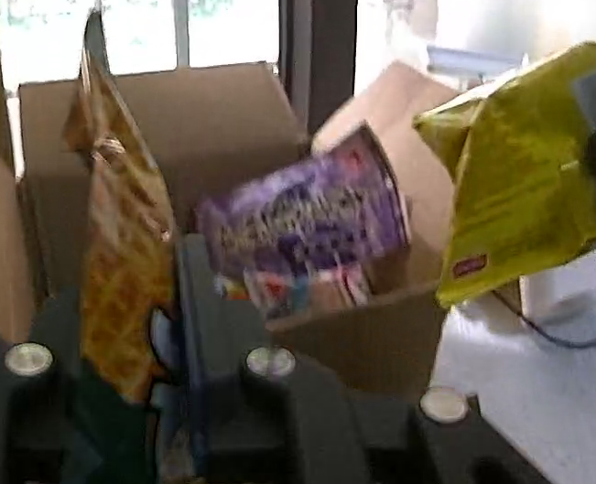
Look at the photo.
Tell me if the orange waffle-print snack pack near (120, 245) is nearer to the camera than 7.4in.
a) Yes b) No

a

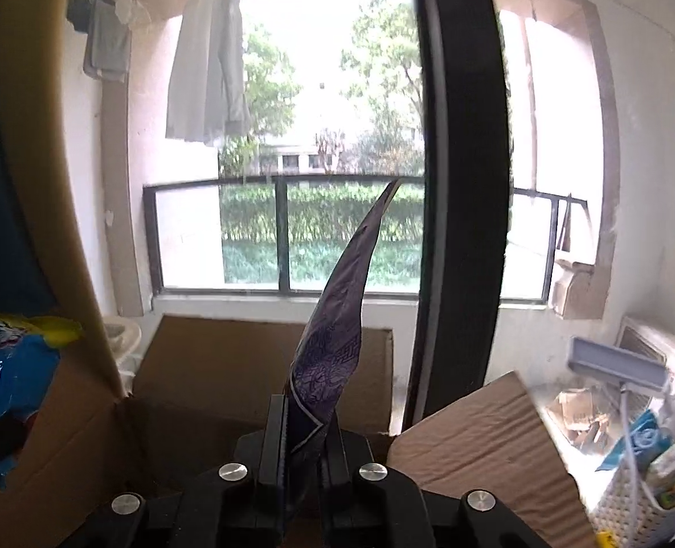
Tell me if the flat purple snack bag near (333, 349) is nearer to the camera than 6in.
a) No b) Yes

b

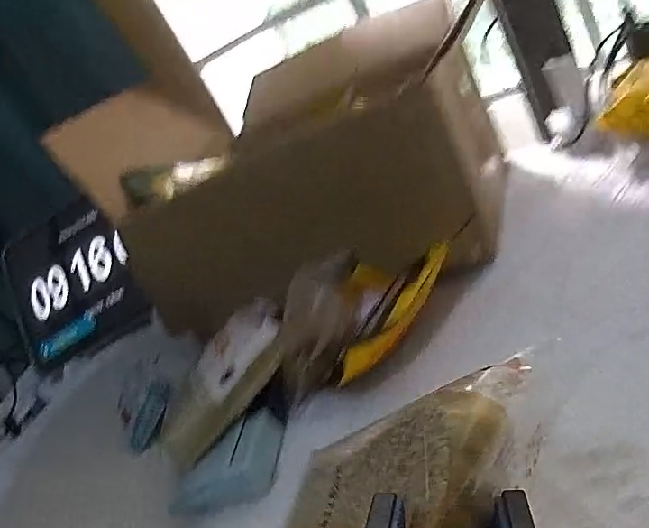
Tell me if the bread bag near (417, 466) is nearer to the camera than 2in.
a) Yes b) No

b

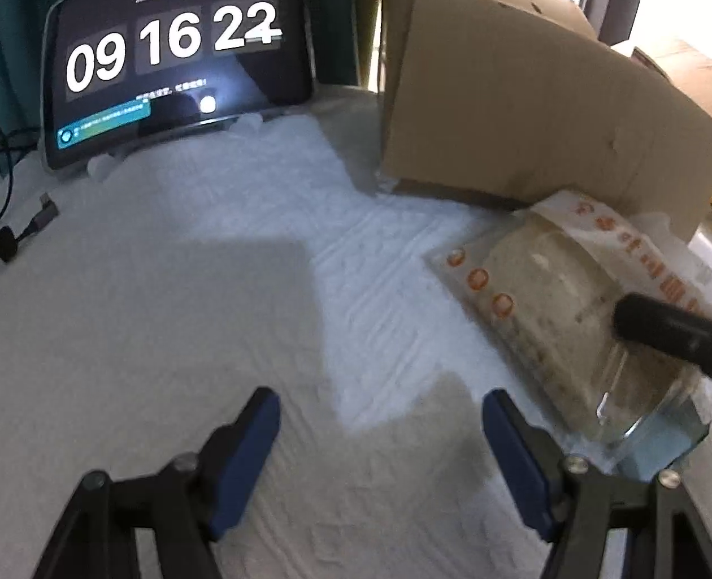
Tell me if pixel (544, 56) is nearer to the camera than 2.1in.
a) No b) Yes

a

